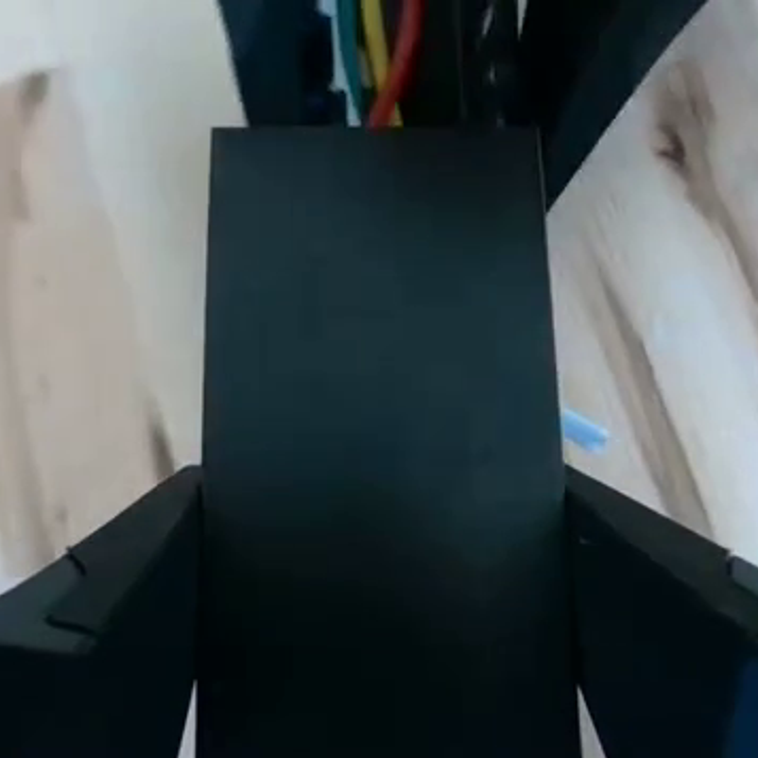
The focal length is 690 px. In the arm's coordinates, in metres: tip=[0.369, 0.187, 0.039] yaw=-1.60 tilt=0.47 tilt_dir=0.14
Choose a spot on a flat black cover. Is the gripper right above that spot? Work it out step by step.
Flat black cover: pixel (379, 404)
Going straight down, the gripper lands at: (390, 495)
Gap right in the picture ~ -0.002 m
Gap up in the picture ~ 0.013 m
Picture right, in the arm's axes = (cos(yaw), sin(yaw)) = (cos(-1.60), sin(-1.60)) = (-0.029, -1.000)
Picture up, in the arm's axes = (-sin(yaw), cos(yaw)) = (1.000, -0.029)
Move = gap right * picture right + gap up * picture up = -0.002 * (-0.029, -1.000) + 0.013 * (1.000, -0.029) = (0.013, 0.002) m
Goal = tip + move = (0.369, 0.187) + (0.013, 0.002) = (0.382, 0.189) m
Length of the move = sqrt(0.013**2 + 0.002**2) = 0.013 m
Lined up (within 0.02 m)? 0.013 < 0.02, so yes
